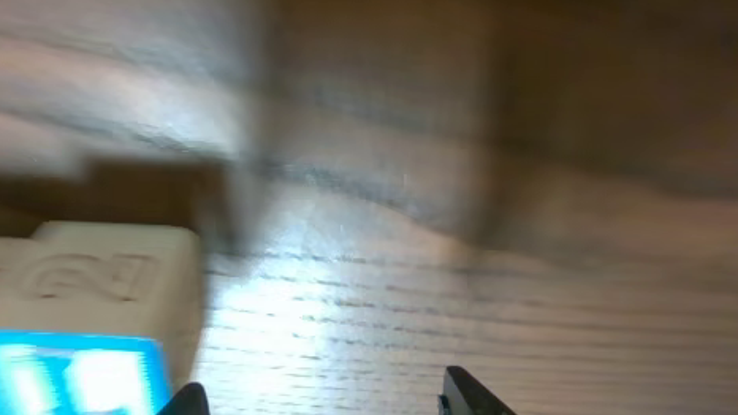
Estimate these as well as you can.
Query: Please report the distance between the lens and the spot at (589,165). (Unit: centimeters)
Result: It's roughly 10 cm from the lens.
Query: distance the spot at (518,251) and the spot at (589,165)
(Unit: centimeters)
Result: Approximately 2 cm.
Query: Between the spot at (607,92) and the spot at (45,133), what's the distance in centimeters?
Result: That's roughly 10 cm.
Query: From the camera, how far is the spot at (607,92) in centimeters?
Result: I'd say 9 cm.
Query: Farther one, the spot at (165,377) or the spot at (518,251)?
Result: The farther one is the spot at (518,251).
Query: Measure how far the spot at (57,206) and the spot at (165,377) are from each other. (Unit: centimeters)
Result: Approximately 4 cm.
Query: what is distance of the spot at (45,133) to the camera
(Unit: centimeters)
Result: It's about 9 cm away.
